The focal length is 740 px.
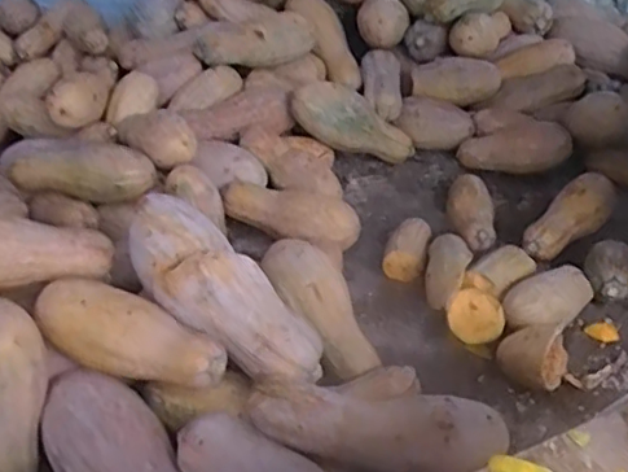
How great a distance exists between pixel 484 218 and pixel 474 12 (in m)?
0.763

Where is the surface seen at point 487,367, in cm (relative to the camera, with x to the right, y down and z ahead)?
(30.4, 23.0, 129.4)

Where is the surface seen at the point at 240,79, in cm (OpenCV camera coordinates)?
(-19.8, -41.9, 199.8)

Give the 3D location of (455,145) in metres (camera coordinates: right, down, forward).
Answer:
(0.376, -0.240, 1.969)

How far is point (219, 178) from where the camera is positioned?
1.666 meters

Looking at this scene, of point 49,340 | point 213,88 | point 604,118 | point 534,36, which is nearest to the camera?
point 49,340

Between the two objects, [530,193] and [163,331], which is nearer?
[163,331]

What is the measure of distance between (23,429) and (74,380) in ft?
0.307

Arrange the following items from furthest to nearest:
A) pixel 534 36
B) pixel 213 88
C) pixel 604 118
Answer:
pixel 534 36
pixel 213 88
pixel 604 118

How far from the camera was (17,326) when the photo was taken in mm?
1018

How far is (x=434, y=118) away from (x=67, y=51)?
3.494 ft

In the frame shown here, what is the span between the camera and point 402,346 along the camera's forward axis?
1.346 m

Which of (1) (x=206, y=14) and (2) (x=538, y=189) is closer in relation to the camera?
(2) (x=538, y=189)

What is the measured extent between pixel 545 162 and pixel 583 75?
1.232 feet

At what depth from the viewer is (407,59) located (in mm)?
2155

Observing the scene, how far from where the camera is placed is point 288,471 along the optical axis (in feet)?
3.042

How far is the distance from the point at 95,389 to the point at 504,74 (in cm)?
151.0

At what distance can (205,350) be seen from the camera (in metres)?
1.041

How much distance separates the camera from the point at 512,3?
88.10 inches

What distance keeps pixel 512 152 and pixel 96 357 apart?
1192 millimetres

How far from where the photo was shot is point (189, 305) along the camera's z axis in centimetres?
111.5

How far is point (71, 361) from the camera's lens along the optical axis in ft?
3.726

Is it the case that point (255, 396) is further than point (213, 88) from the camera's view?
No
